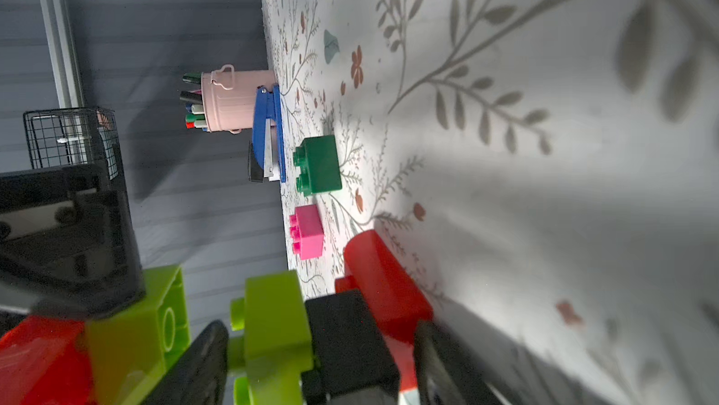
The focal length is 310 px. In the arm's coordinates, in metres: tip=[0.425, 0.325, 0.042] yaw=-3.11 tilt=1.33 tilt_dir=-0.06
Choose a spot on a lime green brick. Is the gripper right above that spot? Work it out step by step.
Lime green brick: pixel (273, 403)
Where the gripper would land: (327, 338)
Gap right in the picture ≈ 0.009 m (measured parallel to the ground, though from here the point appears left of the landing spot)
Gap up in the picture ≈ -0.009 m
Picture right, in the arm's axes = (cos(yaw), sin(yaw)) = (cos(-3.11), sin(-3.11)) = (-1.000, -0.032)
Picture up, in the arm's axes = (-sin(yaw), cos(yaw)) = (0.032, -1.000)
Move = gap right × picture right + gap up × picture up = 0.009 × (-1.000, -0.032) + (-0.009) × (0.032, -1.000) = (-0.009, 0.009) m
New position = tip + move = (0.425, 0.325) + (-0.009, 0.009) = (0.416, 0.334) m
Length of the move = √((-0.009)² + 0.009²) = 0.013 m
Lined up (within 0.02 m)? 0.013 < 0.02, so yes
